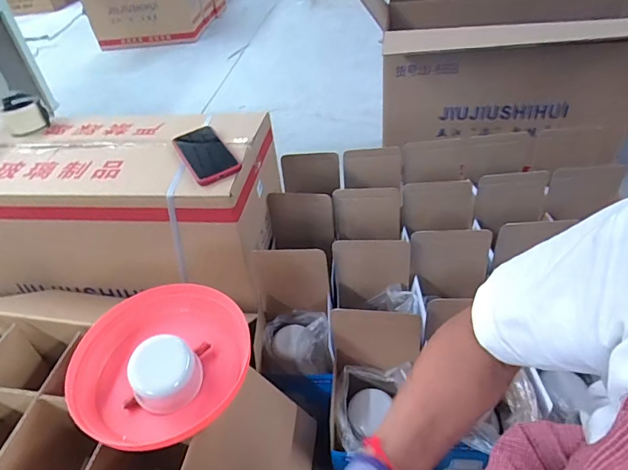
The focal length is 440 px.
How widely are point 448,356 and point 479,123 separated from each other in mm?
1223

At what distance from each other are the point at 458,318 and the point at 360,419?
355 mm

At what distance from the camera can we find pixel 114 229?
0.785m

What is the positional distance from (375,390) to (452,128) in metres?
1.000

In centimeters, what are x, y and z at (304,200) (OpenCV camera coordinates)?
(-1.9, -7.0, 87.9)

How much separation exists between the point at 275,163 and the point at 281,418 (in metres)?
0.559

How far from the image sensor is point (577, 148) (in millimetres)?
1058

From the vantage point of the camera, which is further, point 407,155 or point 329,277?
point 407,155

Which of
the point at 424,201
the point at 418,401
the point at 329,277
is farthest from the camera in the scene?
the point at 424,201

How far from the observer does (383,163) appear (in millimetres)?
1017

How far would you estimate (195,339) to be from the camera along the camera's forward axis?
0.638 metres

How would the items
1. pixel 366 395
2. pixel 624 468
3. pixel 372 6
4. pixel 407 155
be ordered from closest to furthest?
pixel 624 468, pixel 366 395, pixel 407 155, pixel 372 6

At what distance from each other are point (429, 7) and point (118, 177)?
1.334 m

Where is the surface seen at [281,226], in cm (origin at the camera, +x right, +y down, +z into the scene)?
(-6.8, -1.9, 92.0)

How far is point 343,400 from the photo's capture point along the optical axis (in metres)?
0.689

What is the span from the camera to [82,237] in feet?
2.664

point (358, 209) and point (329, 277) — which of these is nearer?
point (329, 277)

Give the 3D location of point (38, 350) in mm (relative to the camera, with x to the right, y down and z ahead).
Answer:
(-464, 194, 726)

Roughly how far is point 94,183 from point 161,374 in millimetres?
407

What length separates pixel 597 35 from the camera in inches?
45.25

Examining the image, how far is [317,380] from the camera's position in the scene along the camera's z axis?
766 mm

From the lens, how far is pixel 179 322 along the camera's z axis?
2.123 feet

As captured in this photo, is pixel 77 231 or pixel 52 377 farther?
pixel 77 231
